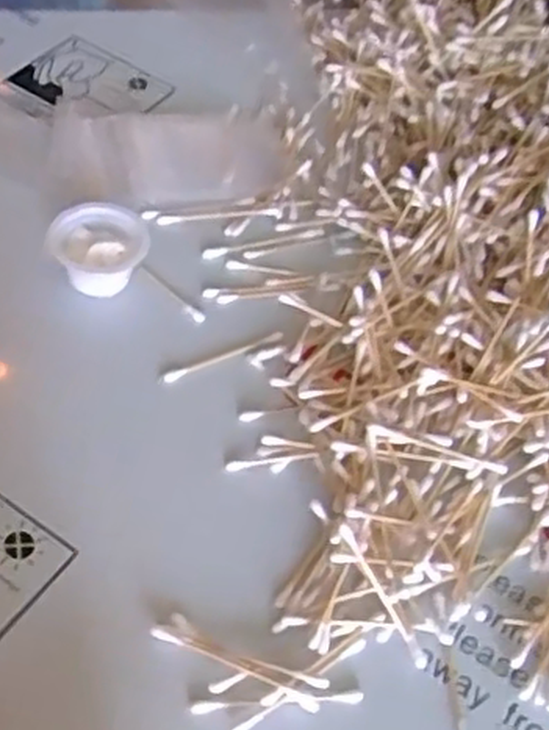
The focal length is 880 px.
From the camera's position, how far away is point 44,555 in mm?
387

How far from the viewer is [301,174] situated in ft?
1.839

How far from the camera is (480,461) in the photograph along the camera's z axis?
44.3 centimetres

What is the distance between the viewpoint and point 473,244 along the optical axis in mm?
510

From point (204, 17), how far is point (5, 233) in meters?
0.256

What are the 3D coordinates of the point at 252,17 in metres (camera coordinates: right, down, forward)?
(-0.020, -0.255, 0.669)

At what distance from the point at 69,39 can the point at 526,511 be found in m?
0.448

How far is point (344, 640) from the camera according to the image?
0.384 meters

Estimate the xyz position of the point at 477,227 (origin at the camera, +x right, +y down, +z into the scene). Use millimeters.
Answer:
(110, -75, 513)

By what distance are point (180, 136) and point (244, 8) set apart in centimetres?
15.8

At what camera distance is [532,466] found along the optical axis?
44.7 centimetres

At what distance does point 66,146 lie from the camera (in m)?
0.548

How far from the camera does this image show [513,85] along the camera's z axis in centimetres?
57.4

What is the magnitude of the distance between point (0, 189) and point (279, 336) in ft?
0.651

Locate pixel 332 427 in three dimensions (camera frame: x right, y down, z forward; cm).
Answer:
(2.7, 3.2, 44.0)

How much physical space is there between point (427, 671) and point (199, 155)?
0.341 metres

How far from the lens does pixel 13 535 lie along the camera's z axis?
1.274 ft
